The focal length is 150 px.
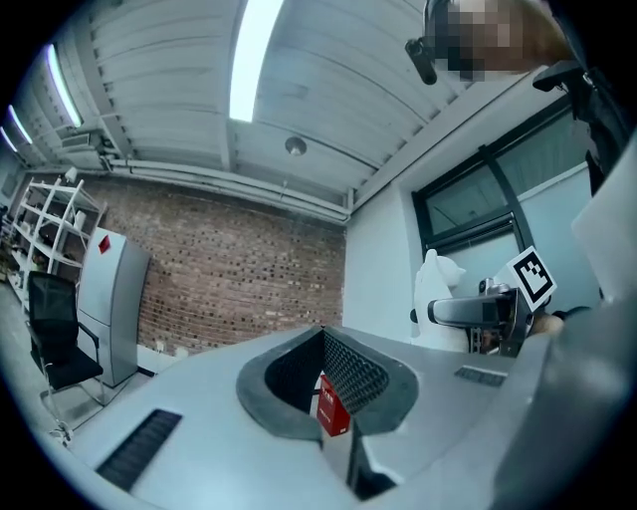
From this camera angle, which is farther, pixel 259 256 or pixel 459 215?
pixel 259 256

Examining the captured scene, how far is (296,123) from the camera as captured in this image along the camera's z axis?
3.949 feet

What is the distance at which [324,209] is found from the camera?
2012 mm

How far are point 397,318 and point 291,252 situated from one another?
1.471 metres

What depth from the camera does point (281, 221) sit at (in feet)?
6.707

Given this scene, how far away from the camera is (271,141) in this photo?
4.643 ft

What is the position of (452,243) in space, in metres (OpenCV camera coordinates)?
(1.224, -0.097, 1.134)

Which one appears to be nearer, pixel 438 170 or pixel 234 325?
pixel 438 170

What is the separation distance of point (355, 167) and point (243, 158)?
1.443 m

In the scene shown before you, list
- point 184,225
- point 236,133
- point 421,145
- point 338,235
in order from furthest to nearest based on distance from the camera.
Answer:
point 338,235
point 184,225
point 236,133
point 421,145

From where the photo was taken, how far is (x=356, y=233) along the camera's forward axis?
2143 millimetres

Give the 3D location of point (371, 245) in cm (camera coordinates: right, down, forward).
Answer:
(62.8, -10.3, 178.7)

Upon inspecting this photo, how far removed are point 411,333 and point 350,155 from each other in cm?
191.3

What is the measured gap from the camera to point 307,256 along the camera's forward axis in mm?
2068

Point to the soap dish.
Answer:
[438,292]

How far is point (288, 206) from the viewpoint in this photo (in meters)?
2.009

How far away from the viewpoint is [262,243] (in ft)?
6.113

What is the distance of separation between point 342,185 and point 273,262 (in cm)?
143.6
